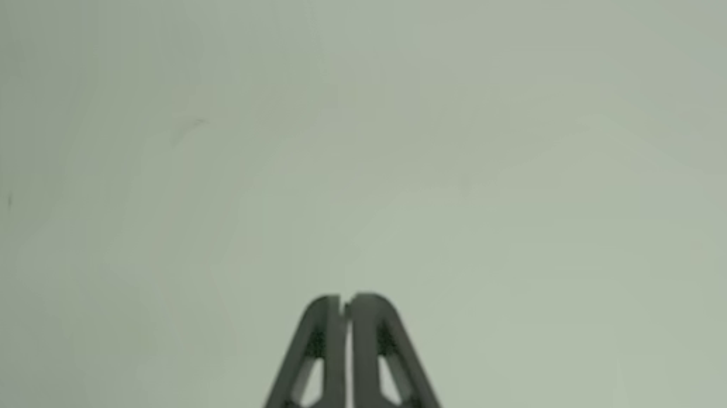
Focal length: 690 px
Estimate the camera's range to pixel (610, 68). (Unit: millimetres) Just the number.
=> 591
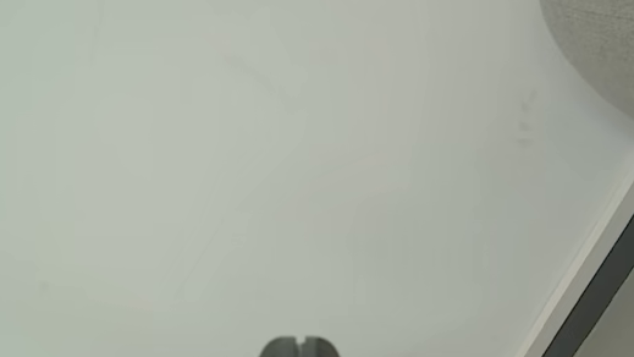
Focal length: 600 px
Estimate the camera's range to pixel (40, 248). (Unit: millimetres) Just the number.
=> 594
